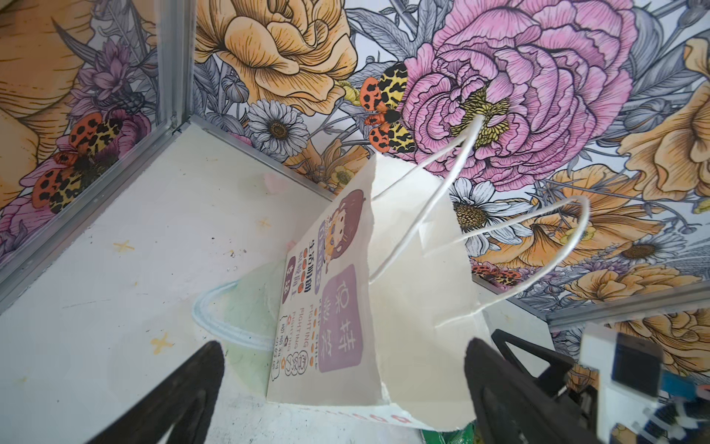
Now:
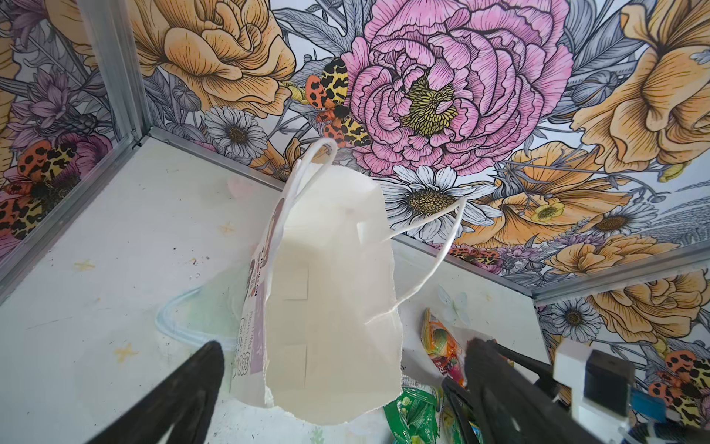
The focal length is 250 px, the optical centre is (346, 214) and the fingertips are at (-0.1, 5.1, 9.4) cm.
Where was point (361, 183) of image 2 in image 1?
[427, 183]
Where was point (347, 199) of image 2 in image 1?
[407, 199]
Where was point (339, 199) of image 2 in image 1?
[399, 198]
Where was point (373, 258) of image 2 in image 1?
[441, 260]
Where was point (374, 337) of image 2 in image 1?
[448, 340]
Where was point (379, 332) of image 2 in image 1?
[455, 335]
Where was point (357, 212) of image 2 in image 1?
[416, 212]
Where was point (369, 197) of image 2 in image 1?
[435, 197]
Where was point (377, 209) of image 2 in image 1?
[444, 211]
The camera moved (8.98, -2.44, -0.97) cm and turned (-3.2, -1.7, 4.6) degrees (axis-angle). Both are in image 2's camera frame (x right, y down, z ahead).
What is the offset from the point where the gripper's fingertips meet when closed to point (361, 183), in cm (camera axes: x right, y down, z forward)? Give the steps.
Match in image 1: (427, 183)
Lens distortion: small
Corrected for the turn = (427, 183) rotated by (3.2, 1.7, -4.6) degrees = (433, 161)
Parallax in x = 433 − 361 = 72 px
Pixels from centre = 433 − 346 = 87 px
Depth = (focal length × move right − pixels from centre × move ahead) ÷ parallax = (250 × 8.98 − 87 × (-0.97)) ÷ 72 = (2245 − (-84.39)) ÷ 72 = 2329.39 ÷ 72 = 32.4 cm
Right of the camera ≈ 2.0 cm
Down from the camera ≈ -3.7 cm
From the fingertips = (right, down, depth) − fingertips = (2.0, -3.7, 32.4) − (-0.1, 5.1, 9.4) = (2.1, -8.8, 23.0) cm
Would closing now pinch that exact spot? no
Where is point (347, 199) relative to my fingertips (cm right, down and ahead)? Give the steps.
Match in image 1: (407, 199)
Lens distortion: small
Corrected for the turn = (407, 199) rotated by (3.2, 1.7, -4.6) degrees = (413, 180)
Parallax in x = 413 − 347 = 66 px
Pixels from centre = 413 − 346 = 67 px
Depth = (focal length × move right − pixels from centre × move ahead) ÷ parallax = (250 × 8.98 − 67 × (-0.97)) ÷ 66 = (2245 − (-64.99)) ÷ 66 = 2309.99 ÷ 66 = 35.0 cm
Right of the camera ≈ 0.2 cm
Down from the camera ≈ -1.8 cm
From the fingertips = (right, down, depth) − fingertips = (0.2, -1.8, 35.0) − (-0.1, 5.1, 9.4) = (0.3, -6.9, 25.6) cm
Would closing now pinch that exact spot? no
